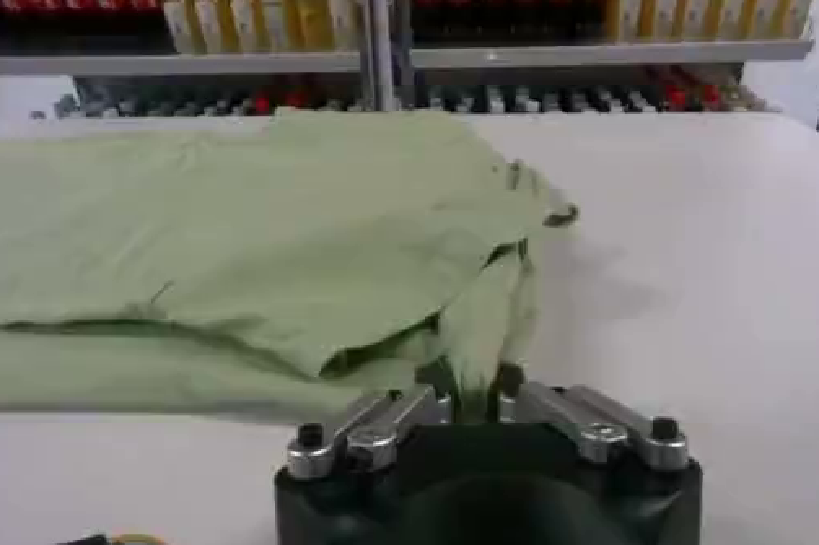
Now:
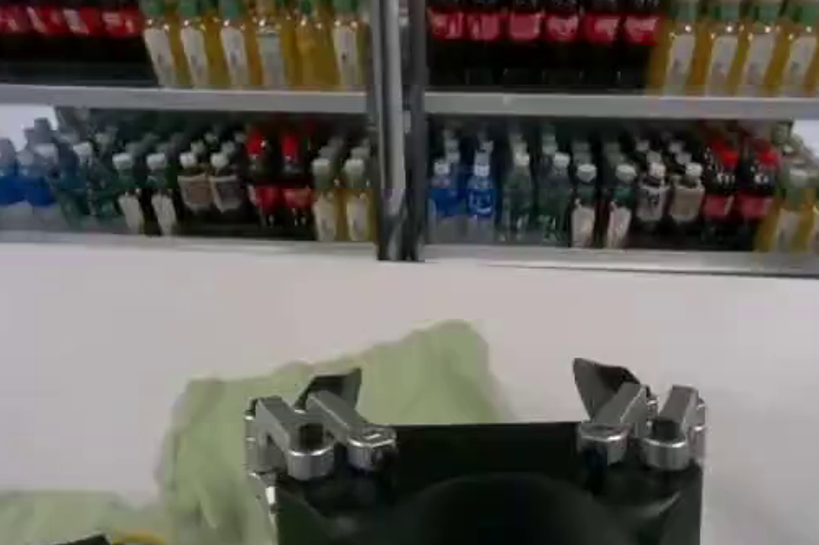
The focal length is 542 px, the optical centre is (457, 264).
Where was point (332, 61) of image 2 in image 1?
[329, 26]
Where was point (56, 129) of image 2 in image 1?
[79, 102]
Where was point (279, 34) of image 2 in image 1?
[282, 3]
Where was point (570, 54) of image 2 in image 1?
[534, 10]
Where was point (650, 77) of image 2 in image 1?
[605, 28]
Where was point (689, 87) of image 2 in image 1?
[639, 36]
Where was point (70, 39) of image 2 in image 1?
[99, 14]
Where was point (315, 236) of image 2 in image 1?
hidden
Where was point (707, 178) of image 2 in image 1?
hidden
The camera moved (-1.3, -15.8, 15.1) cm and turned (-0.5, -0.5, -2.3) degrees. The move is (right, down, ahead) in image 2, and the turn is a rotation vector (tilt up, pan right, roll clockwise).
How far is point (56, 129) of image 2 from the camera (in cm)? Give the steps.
Same point in image 1: (79, 102)
Lens distortion: small
With the camera's turn undone = (79, 102) rotated by (0.5, 0.5, 2.3) degrees = (92, 83)
Parallax in y = 83 - 129 = -46 px
Pixels from centre = 83 - 264 = -181 px
Depth = (focal length · move down - pixels from centre · move ahead) / parallax = (542 · (-15.8) - (-181) · 15.1) / (-46) = (-8563.6 - (-2733.1)) / (-46) = -5830.5 / (-46) = 126.8 cm
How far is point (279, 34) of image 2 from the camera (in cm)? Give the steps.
Same point in image 1: (282, 3)
Lens distortion: small
With the camera's turn undone = (282, 3) rotated by (0.5, 0.5, 2.3) degrees = (297, -9)
Parallax in y = -9 - 34 = -43 px
Pixels from centre = -9 - 264 = -273 px
Depth = (focal length · move down - pixels from centre · move ahead) / parallax = (542 · (-15.8) - (-273) · 15.1) / (-43) = (-8563.6 - (-4122.3)) / (-43) = -4441.3 / (-43) = 103.3 cm
